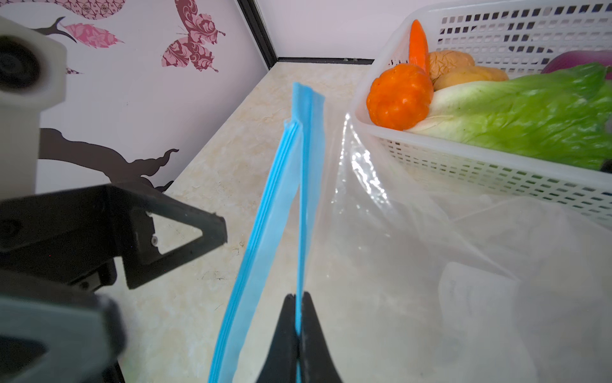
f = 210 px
Relative to the camera, the spot at (499,312) sits at a depth of 22 cm.
The spot at (499,312) lies at a distance from the spot at (318,34) of about 62 cm.
distance from the spot at (501,326) to the spot at (499,299) is roughly 2 cm
Of the spot at (318,34) and the spot at (501,326), the one farther from the camera is the spot at (318,34).
